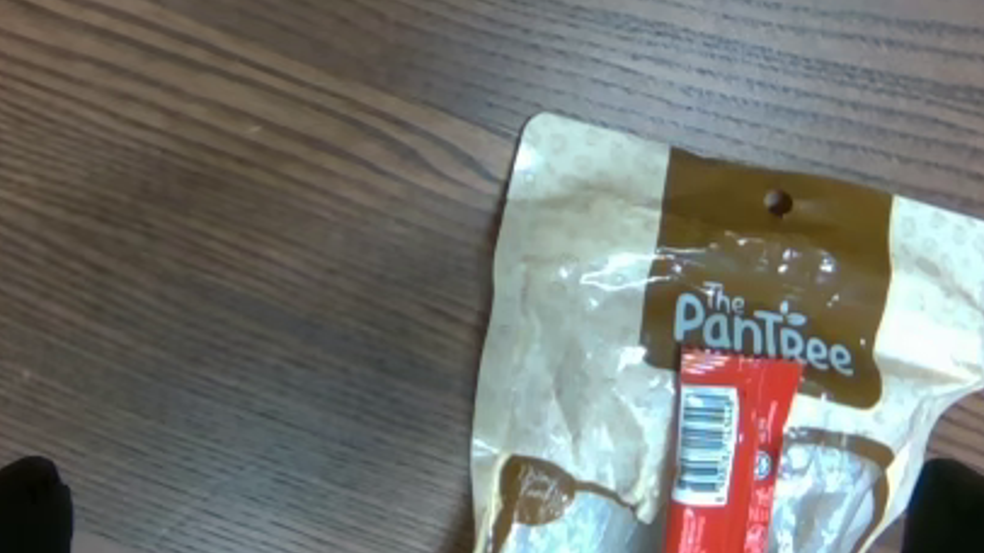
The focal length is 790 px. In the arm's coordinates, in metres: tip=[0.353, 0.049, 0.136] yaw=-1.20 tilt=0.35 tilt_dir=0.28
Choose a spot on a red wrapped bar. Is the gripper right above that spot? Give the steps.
Red wrapped bar: pixel (728, 491)
Going straight down, the gripper lands at: (455, 284)
Error right in the image ≈ 0.074 m
Error up in the image ≈ -0.051 m
Image right, in the arm's axes = (cos(yaw), sin(yaw)) = (cos(-1.20), sin(-1.20)) = (0.362, -0.932)
Image up, in the arm's axes = (-sin(yaw), cos(yaw)) = (0.932, 0.362)
Move = error right × image right + error up × image up = 0.074 × (0.362, -0.932) + (-0.051) × (0.932, 0.362) = (-0.021, -0.087) m
Target = tip + move = (0.353, 0.049) + (-0.021, -0.087) = (0.332, -0.038) m
Length of the move = √((-0.021)² + (-0.087)²) = 0.089 m
Lined up (within 0.02 m)? 0.089 ≥ 0.02, so no
